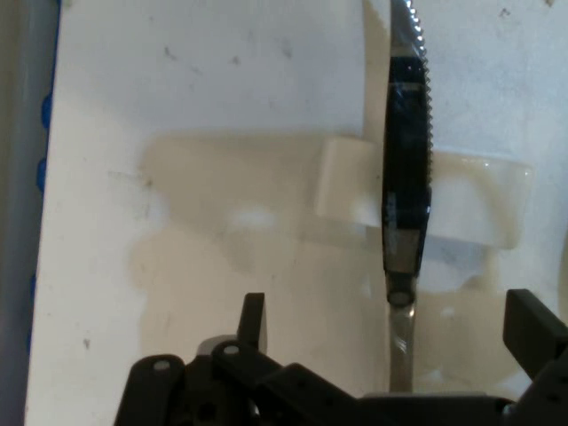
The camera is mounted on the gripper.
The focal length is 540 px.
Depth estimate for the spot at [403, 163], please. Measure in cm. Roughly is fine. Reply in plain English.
The estimated depth of the spot at [403, 163] from the camera is 19 cm.
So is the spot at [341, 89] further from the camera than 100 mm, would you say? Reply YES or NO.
YES
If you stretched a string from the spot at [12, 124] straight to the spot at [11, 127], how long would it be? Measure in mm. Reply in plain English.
Going straight from the spot at [12, 124] to the spot at [11, 127] covers 3 mm.
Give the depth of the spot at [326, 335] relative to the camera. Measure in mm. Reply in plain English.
The spot at [326, 335] lies at roughly 228 mm from the camera.
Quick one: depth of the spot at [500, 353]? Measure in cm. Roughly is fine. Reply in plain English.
The spot at [500, 353] lies at roughly 22 cm from the camera.
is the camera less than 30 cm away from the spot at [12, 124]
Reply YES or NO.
NO
